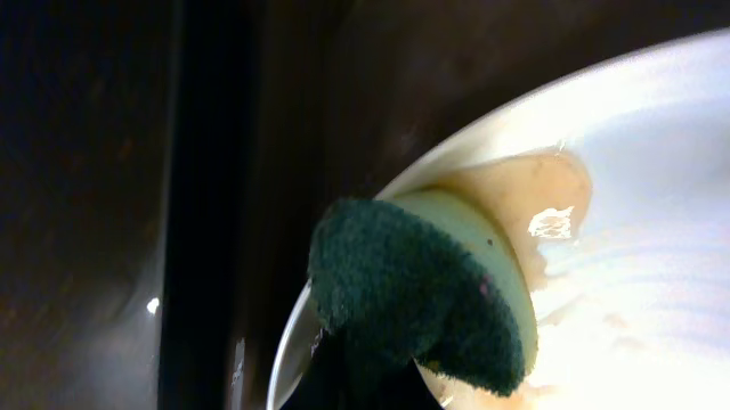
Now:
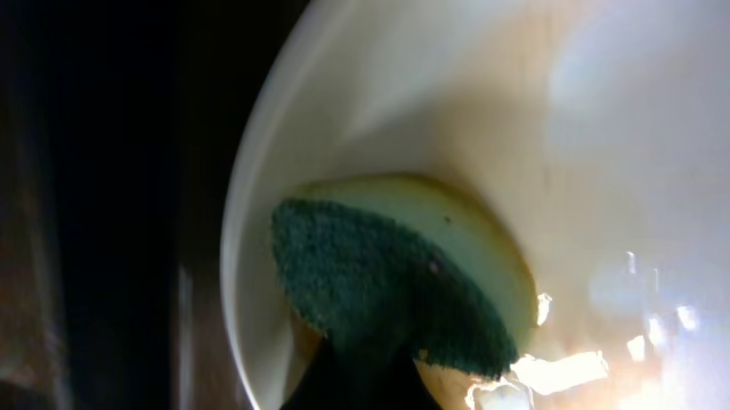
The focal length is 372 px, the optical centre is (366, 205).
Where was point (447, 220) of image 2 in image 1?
moved
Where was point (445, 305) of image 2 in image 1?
moved
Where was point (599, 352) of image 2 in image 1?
out of view
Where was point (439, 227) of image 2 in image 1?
moved
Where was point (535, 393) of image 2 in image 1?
out of view
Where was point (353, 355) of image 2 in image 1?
on the gripper
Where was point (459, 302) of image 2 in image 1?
moved
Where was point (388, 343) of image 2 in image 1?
on the gripper
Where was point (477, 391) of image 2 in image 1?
out of view
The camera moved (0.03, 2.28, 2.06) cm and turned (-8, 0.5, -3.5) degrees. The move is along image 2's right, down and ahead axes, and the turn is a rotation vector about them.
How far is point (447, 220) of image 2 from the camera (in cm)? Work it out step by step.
In image 1: it moved, so can't triangulate
Estimated depth: about 8.1 cm
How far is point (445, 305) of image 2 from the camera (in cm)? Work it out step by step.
In image 1: it moved, so can't triangulate
Estimated depth: about 8.3 cm
